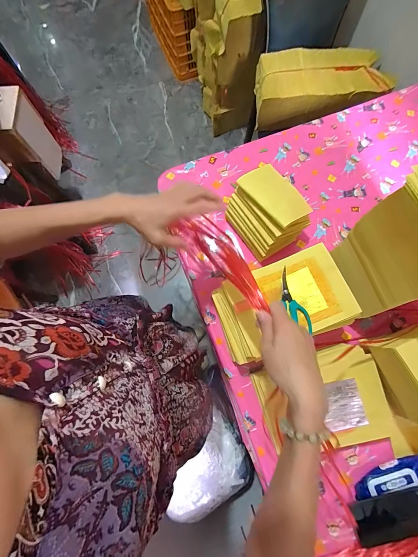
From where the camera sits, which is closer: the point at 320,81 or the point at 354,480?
the point at 354,480

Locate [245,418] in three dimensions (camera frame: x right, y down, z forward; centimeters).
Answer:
(8.0, 31.2, 59.5)

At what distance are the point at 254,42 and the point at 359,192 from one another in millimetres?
867

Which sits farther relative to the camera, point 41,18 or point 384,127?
point 41,18

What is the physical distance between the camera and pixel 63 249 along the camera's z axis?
1.355 m

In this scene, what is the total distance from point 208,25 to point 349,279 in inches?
52.06

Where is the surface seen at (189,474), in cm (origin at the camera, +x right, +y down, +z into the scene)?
(-5.5, 54.5, 74.4)

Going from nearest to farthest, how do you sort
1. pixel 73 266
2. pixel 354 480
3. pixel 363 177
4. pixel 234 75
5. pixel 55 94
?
1. pixel 354 480
2. pixel 363 177
3. pixel 234 75
4. pixel 73 266
5. pixel 55 94

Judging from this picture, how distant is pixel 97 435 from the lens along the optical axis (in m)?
0.212

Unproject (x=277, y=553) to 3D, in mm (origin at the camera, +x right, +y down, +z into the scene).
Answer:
(66, 268, 261)

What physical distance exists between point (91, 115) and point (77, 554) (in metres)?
2.006

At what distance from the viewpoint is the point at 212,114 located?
152.0cm

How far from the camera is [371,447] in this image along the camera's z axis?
0.574 metres

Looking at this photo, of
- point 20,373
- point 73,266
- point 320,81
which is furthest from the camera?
point 73,266

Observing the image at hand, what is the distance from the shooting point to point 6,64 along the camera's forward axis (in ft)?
4.203

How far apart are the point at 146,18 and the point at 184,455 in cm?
233.9

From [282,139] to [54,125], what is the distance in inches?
55.28

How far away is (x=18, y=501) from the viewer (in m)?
0.144

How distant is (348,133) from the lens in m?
0.752

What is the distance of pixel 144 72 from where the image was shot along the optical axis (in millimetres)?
1669

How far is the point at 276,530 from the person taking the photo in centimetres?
27.2

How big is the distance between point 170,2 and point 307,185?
1411 mm

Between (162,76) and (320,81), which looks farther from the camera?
(162,76)
